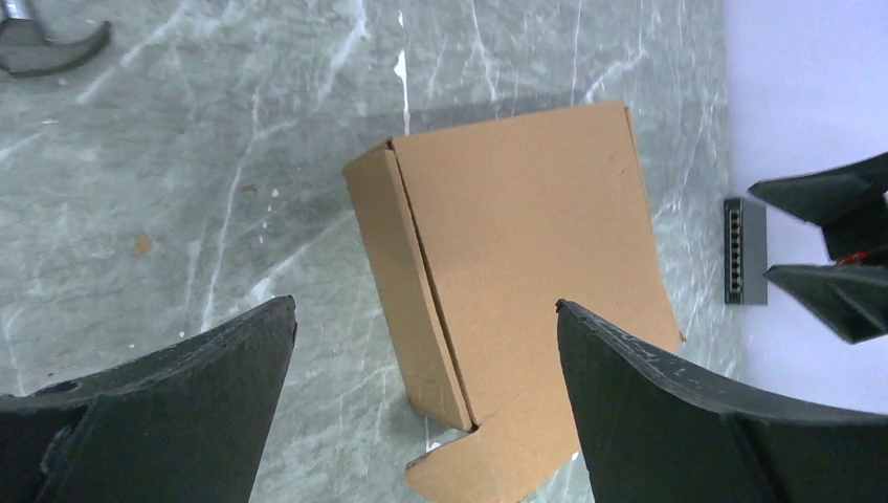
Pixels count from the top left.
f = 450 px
From the hand's current position, the box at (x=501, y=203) is to the right.
The camera's distance to the box comes out to 12 inches.
